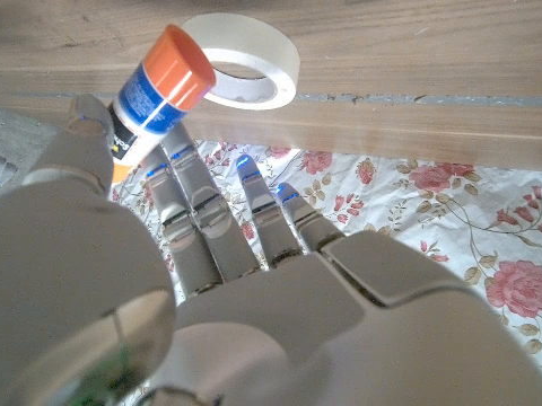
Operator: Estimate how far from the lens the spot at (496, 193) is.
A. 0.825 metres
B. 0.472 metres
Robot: B. 0.472 metres
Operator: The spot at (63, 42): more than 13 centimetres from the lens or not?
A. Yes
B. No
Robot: A. Yes
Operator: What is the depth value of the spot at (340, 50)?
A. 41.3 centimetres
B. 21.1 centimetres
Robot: B. 21.1 centimetres
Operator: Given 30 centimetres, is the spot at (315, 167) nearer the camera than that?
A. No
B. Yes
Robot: A. No
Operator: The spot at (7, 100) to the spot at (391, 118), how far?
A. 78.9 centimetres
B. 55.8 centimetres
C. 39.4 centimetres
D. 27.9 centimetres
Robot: A. 78.9 centimetres
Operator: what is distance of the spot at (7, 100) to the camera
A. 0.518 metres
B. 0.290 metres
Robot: A. 0.518 metres
